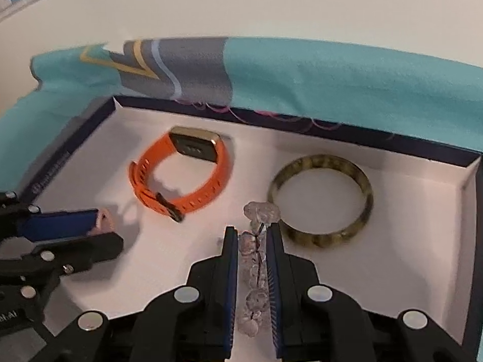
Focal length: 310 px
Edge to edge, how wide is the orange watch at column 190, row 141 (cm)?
6.5cm
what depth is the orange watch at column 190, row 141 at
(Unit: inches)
8.2in
